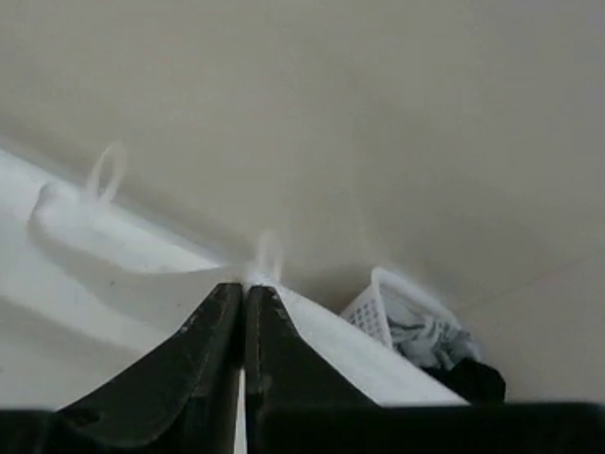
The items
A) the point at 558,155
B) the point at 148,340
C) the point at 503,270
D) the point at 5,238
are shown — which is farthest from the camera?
the point at 503,270

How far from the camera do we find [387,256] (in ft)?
2.792

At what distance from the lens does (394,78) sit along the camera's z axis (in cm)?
58.4

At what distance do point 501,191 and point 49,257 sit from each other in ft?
1.660

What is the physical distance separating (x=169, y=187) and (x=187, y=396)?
24.01 inches

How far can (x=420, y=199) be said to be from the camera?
749mm

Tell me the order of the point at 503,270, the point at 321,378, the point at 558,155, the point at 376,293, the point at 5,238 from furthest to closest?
1. the point at 503,270
2. the point at 376,293
3. the point at 558,155
4. the point at 5,238
5. the point at 321,378

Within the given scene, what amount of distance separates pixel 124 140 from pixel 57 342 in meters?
0.201

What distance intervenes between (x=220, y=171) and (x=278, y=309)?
0.552 m

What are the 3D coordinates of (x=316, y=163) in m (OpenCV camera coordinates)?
(0.014, -0.067, 0.673)

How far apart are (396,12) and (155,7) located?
0.194 m

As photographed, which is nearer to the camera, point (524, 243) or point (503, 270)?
point (524, 243)

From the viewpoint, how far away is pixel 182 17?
499 mm

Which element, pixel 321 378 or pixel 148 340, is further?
pixel 148 340

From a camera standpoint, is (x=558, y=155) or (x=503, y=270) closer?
(x=558, y=155)

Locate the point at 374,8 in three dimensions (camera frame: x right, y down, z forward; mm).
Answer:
(58, -177, 518)

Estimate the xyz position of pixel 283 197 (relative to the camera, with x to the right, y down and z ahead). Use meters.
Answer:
(-0.022, -0.033, 0.713)

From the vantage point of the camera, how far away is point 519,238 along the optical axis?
2.785 feet

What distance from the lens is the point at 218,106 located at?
585mm

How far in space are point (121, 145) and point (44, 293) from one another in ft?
0.526

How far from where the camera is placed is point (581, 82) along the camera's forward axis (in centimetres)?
62.4

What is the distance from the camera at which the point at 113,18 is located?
1.614 feet

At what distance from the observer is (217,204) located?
0.710 meters
